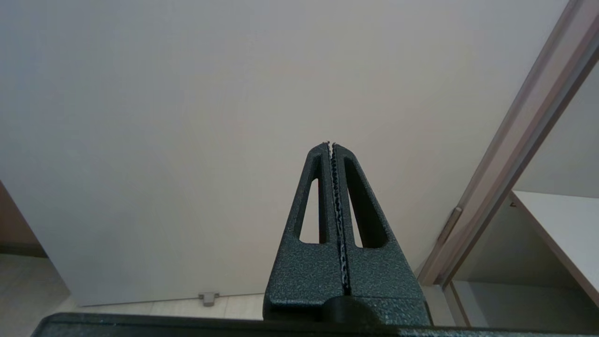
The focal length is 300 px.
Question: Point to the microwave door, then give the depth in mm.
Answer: I don't see the microwave door anywhere in the frame.

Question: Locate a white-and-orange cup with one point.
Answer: I can't tell, because I don't see any white-and-orange cup.

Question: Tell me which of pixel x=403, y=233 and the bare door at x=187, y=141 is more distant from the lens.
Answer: I think pixel x=403, y=233.

